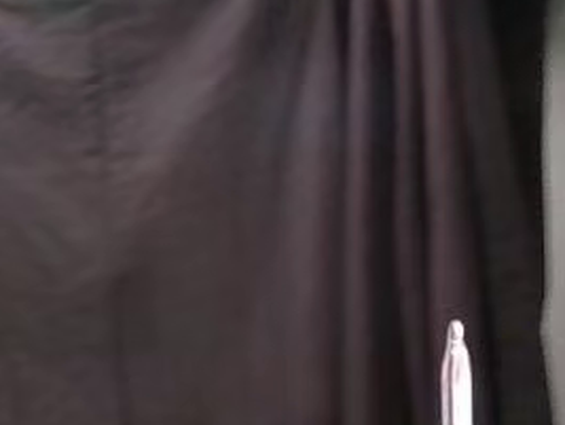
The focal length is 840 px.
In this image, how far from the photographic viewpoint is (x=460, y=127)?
0.999 m

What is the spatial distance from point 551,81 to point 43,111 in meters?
0.831

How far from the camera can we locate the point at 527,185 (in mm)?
1117

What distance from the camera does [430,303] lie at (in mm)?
1000

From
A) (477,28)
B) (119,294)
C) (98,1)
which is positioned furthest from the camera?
(98,1)

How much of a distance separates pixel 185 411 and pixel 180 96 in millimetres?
493

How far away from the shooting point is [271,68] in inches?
54.29

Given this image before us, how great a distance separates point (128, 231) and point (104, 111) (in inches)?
7.81

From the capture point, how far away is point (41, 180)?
140.5cm

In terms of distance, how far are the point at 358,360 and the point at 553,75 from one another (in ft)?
2.069

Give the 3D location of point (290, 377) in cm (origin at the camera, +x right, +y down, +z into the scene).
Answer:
(1.2, 24.3, 122.2)

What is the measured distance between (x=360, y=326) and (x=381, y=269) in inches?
3.30

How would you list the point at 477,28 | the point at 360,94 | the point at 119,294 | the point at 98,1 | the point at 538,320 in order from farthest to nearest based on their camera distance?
the point at 98,1 → the point at 119,294 → the point at 360,94 → the point at 477,28 → the point at 538,320

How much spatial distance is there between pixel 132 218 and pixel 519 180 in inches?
23.91

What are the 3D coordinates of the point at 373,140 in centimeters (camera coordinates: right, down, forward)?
(12.8, -9.9, 118.1)

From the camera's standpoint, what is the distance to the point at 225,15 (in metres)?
1.394

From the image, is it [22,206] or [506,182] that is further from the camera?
[22,206]

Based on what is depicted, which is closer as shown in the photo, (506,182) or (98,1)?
(506,182)

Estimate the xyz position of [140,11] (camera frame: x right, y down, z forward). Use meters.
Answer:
(-0.219, -0.315, 1.433)

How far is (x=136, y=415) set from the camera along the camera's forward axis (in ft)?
4.272

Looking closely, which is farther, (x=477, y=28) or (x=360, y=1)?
(x=360, y=1)

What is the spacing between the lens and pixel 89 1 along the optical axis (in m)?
1.451

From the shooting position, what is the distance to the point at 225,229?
1.335 m
